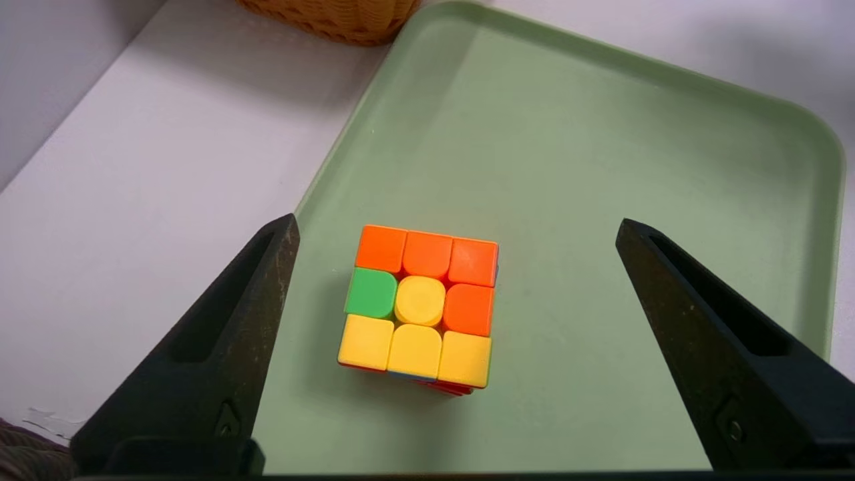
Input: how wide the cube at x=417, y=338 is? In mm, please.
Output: 55 mm
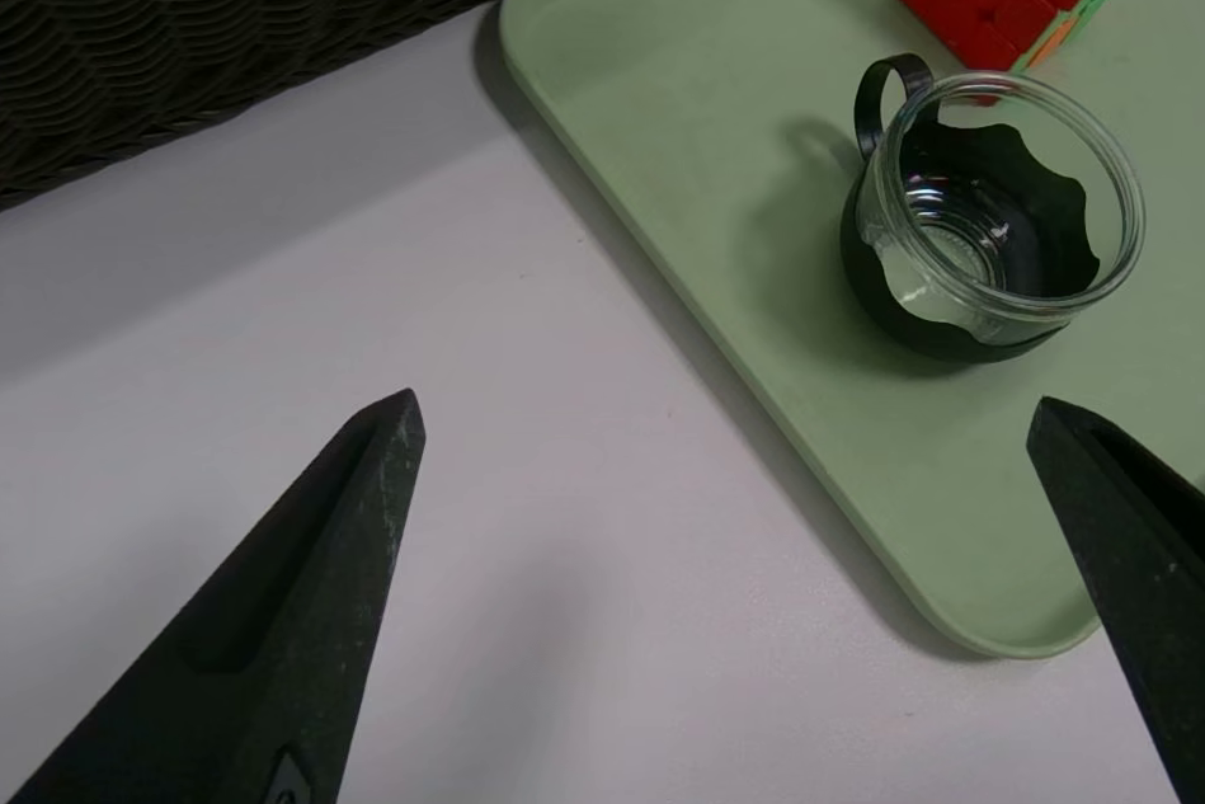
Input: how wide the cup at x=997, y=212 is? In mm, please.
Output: 80 mm
